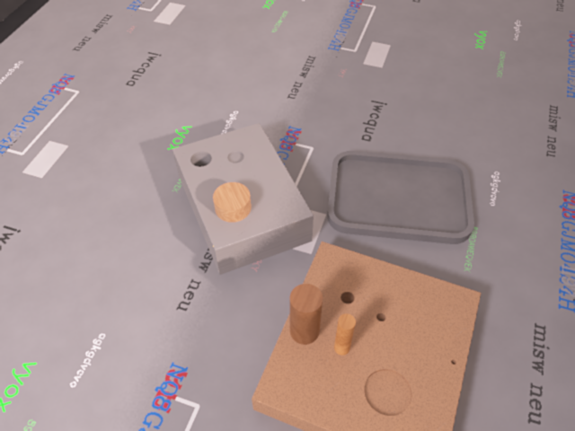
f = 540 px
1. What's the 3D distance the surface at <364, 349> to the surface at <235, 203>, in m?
0.204 metres
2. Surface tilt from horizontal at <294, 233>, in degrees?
90 degrees
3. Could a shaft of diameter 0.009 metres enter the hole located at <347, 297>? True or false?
True
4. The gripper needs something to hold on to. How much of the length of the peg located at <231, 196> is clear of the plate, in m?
0.021 metres
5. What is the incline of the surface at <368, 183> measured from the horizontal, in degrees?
0 degrees
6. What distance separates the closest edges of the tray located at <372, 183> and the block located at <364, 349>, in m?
0.041 metres
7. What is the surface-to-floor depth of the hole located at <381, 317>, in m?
0.012 metres
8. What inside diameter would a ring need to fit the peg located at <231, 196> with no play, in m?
0.041 metres
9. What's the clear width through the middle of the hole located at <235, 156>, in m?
0.020 metres
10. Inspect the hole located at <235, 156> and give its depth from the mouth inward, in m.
0.004 metres
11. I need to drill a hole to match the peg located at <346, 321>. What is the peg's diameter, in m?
0.016 metres
